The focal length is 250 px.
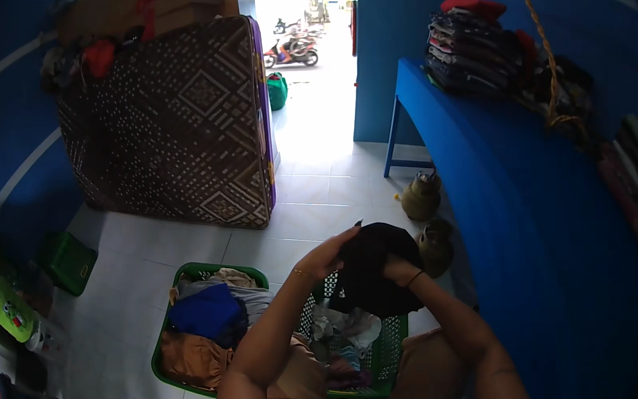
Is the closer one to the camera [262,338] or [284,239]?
[262,338]

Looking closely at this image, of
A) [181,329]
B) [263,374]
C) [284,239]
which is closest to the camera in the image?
[263,374]

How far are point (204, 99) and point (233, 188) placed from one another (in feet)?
1.65

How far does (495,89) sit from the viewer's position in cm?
73.5

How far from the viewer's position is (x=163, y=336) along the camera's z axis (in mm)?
716

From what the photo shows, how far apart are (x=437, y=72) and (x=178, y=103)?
1225 mm

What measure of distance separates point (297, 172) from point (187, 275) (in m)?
1.14

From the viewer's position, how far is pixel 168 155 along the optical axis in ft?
4.01

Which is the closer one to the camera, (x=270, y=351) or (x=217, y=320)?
(x=270, y=351)

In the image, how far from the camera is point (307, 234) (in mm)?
1446

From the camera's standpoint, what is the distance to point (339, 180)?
1775 millimetres

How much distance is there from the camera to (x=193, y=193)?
4.347 ft

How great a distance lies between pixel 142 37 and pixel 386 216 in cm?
180.1

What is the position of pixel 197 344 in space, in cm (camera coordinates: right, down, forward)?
(-41.2, 50.4, 66.9)

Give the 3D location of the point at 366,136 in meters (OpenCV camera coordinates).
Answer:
(0.394, -0.521, 1.982)

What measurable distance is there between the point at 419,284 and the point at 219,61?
44.45 inches

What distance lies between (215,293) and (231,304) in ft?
0.32

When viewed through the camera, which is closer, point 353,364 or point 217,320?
point 217,320

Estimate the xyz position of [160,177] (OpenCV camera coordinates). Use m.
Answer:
(-0.982, -0.127, 1.306)

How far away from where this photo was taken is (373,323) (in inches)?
40.26

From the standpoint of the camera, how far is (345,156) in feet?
6.59

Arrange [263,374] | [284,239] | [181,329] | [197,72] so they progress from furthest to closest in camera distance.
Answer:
[284,239] > [197,72] > [181,329] > [263,374]

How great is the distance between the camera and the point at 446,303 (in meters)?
0.36
